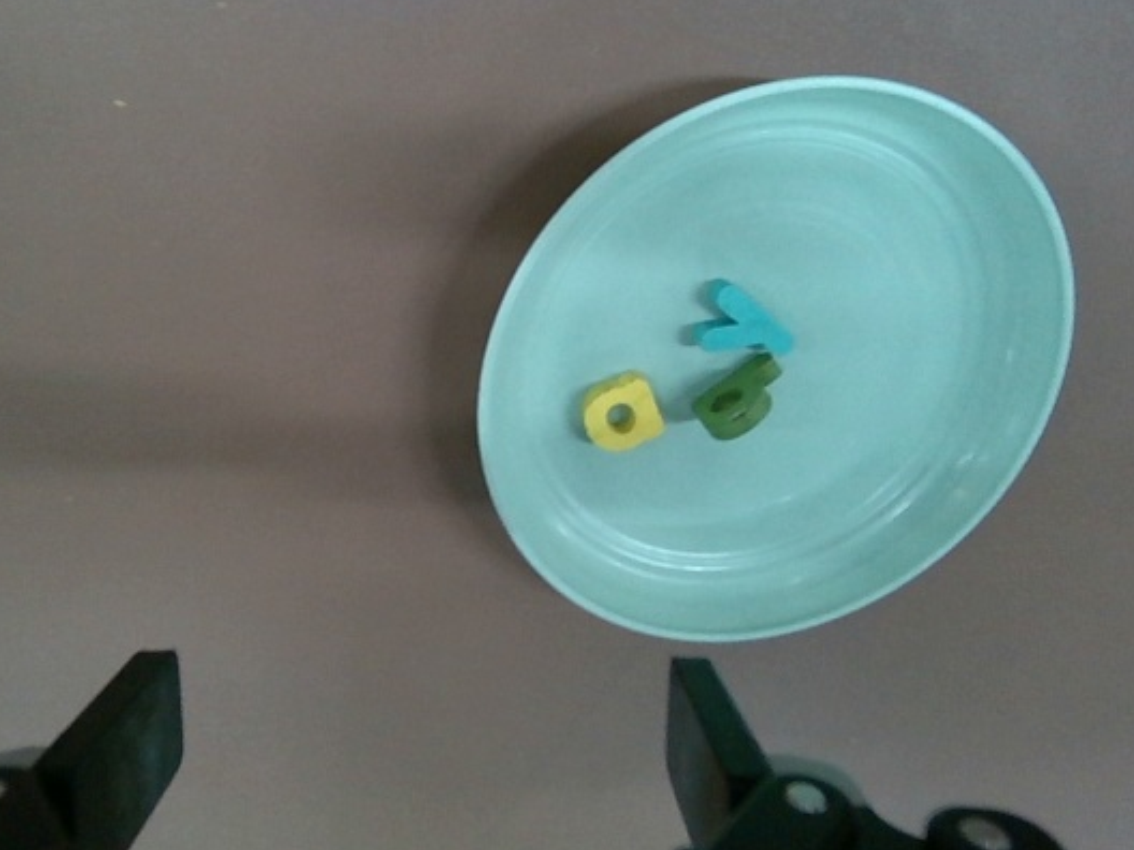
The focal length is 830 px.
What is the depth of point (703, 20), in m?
0.243
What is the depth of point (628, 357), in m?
0.279
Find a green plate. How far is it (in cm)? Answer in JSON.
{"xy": [911, 563], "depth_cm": 30.6}
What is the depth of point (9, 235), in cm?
24.3
